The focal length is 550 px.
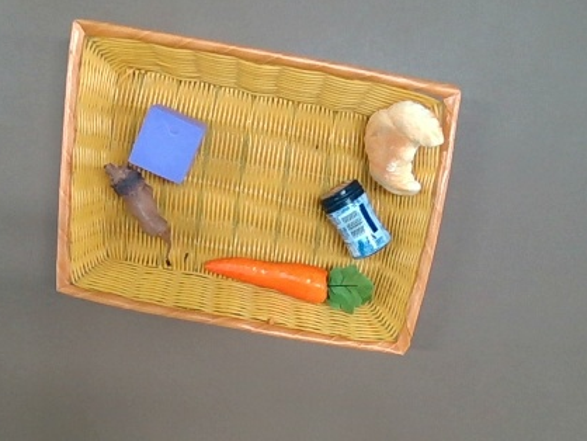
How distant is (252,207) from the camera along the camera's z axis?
622 millimetres

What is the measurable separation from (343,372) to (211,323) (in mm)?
183

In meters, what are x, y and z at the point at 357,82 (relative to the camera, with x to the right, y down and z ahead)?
(0.062, -0.136, 0.559)

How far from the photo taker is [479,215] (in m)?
0.640

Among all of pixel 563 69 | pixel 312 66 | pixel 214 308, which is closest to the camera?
pixel 312 66

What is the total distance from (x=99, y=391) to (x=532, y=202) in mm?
560

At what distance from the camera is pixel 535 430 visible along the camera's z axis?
67.9cm

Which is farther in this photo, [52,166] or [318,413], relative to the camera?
[318,413]

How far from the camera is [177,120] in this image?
54.7cm

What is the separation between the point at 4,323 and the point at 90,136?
261 mm

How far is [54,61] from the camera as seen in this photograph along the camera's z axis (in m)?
0.593

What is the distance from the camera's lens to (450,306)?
25.68 inches

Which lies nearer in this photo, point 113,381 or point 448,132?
point 448,132

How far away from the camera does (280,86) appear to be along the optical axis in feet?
1.914

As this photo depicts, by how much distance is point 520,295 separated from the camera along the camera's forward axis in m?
0.655

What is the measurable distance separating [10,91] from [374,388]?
21.56 inches

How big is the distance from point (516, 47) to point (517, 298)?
28.0 cm

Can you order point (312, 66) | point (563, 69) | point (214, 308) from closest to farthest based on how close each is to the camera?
point (312, 66)
point (214, 308)
point (563, 69)

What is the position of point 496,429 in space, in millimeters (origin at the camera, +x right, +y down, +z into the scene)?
(250, 259, 676)

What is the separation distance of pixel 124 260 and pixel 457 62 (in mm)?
430

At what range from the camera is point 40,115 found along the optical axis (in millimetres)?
599

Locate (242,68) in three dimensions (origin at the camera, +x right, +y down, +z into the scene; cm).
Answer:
(-5.3, -15.3, 55.8)

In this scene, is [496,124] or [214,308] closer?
[214,308]
